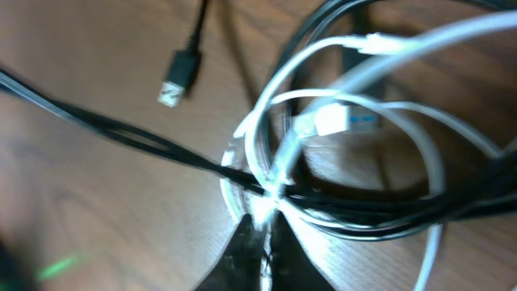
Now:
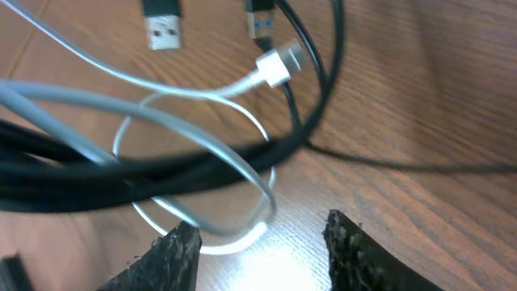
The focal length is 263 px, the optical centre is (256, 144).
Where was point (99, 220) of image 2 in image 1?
[14, 144]
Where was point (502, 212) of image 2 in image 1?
out of view
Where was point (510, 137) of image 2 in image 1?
out of view
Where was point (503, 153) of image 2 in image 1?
out of view
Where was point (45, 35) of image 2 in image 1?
out of view
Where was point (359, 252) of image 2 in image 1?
on the gripper
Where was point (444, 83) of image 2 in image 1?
out of view
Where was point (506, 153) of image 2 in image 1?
out of view
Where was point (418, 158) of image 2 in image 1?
out of view
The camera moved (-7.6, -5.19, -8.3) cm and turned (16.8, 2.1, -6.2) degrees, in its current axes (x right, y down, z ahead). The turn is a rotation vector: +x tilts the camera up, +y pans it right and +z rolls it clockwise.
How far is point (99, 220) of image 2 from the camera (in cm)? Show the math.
In image 1: (14, 144)
Lens distortion: small
Corrected for the turn = (14, 144) rotated by (-16.8, -2.1, 6.2) degrees = (-15, 195)
Disparity in x = -15 − 99 = -114 px
Pixels from centre = -15 − 256 = -271 px
Depth = (focal length × move right − pixels from centre × move ahead) / disparity = (263 × (-7.6) − (-271) × (-8.3)) / (-114) = (-1998.8 − 2249.3) / (-114) = -4248.1 / (-114) = 37.3 cm
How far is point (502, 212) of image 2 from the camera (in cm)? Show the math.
In image 1: out of view, so can't triangulate
Estimated depth ≈ 18.3 cm
